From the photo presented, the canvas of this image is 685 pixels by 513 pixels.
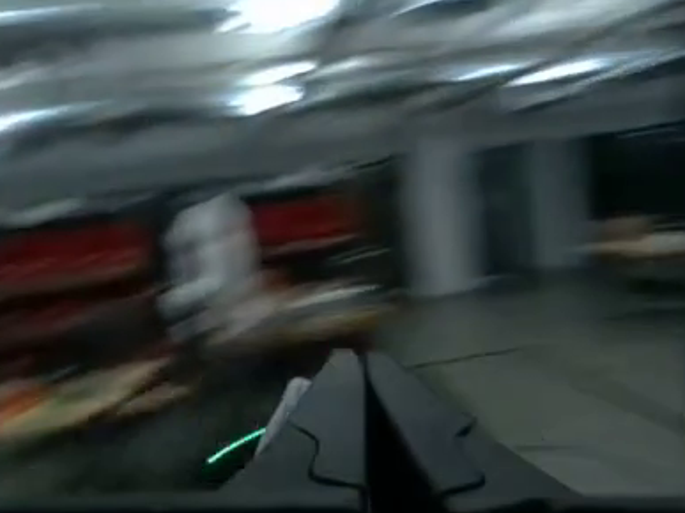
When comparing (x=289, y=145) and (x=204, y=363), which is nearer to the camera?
(x=204, y=363)

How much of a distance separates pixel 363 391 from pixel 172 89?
4804 mm

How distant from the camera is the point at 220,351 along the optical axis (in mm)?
2799

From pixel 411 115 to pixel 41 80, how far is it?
118.06 inches

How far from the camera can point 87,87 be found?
4285 mm

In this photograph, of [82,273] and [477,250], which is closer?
[82,273]

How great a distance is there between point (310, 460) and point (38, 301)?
4.025m

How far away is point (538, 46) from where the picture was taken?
4978mm

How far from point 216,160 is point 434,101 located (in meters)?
1.998

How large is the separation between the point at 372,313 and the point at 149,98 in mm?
2666

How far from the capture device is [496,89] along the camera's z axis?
529.4 centimetres

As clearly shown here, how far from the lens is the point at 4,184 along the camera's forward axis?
14.249 feet

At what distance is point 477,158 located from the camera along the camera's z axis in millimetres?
5361

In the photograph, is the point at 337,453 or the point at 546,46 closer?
the point at 337,453

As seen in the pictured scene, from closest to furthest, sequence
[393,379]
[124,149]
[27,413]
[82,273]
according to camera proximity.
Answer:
[393,379], [27,413], [82,273], [124,149]

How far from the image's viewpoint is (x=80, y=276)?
3.668 meters

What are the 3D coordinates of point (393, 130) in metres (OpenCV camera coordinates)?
(0.448, -1.112, 5.140)

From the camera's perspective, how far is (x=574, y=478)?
281.2 centimetres

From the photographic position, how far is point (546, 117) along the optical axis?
535.6 cm

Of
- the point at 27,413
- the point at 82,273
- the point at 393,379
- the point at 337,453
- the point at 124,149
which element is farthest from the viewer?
the point at 124,149

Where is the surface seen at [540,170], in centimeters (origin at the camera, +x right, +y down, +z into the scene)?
(184.7, -79.7, 546.1)

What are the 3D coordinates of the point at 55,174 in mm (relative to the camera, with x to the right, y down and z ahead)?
(-2255, -647, 4435)

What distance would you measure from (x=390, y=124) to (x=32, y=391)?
3600 millimetres
